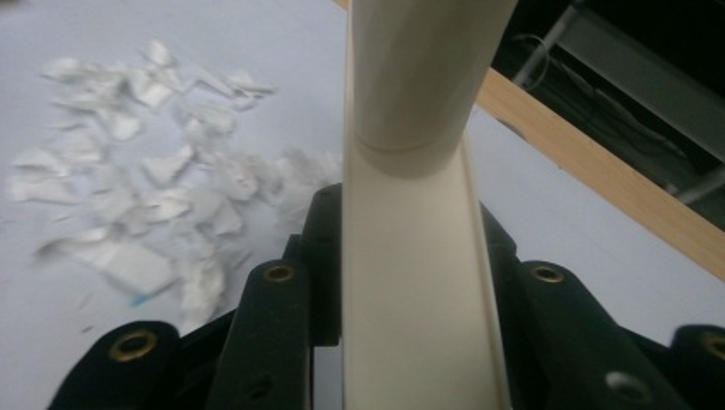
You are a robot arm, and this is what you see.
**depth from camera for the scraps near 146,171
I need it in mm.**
199 mm

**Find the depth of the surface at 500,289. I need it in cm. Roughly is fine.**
8 cm

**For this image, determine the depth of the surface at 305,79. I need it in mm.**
270 mm

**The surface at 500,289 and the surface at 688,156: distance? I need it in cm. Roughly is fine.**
173 cm

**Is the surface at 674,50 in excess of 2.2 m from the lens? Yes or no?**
no

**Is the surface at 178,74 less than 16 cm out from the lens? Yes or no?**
no

